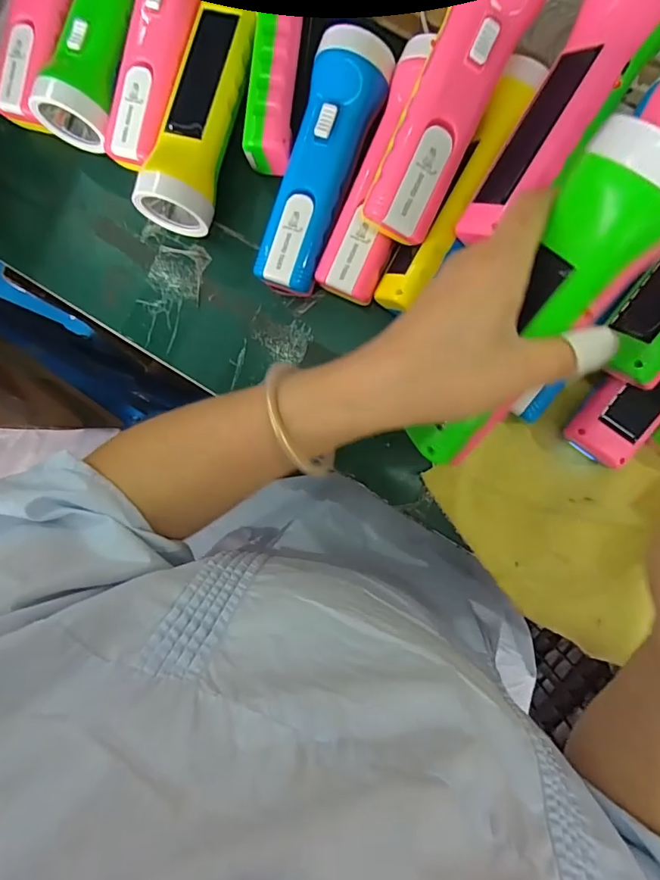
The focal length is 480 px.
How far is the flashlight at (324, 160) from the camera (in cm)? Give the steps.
Opposite edges: (363, 27), (286, 293)
True span ≈ 19.0 cm
Apparent span = √((363 - 286)² + (293 - 27)²) = 277 px
Distance from the camera = focal length × true span / apparent span = 480 × 19.0 / 277 = 32.9 cm
